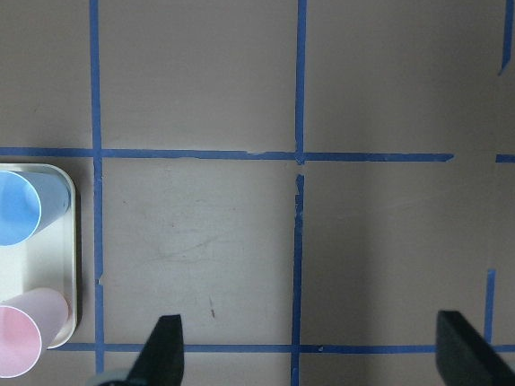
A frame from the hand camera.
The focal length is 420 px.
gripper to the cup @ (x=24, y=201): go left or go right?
I'm going with left.
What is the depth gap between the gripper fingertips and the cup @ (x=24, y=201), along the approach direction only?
Roughly 12.6in ahead of the tips.
